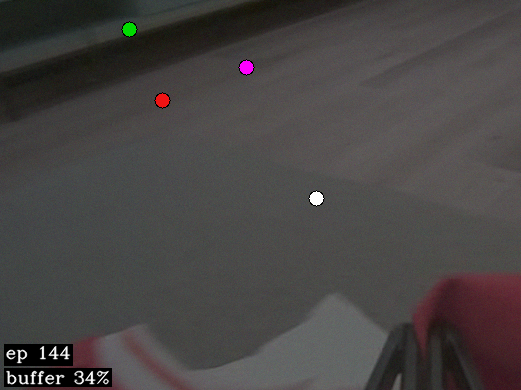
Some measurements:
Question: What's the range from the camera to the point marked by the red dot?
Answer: Around 1.93 meters

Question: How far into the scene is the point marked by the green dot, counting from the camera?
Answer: Around 2.11 meters

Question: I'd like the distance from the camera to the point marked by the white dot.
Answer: Around 0.42 meters

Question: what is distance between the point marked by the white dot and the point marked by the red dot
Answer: Around 1.57 meters

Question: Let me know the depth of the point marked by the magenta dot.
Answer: Around 2.11 meters

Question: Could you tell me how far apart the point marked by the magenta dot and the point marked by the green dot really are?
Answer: Around 0.39 meters

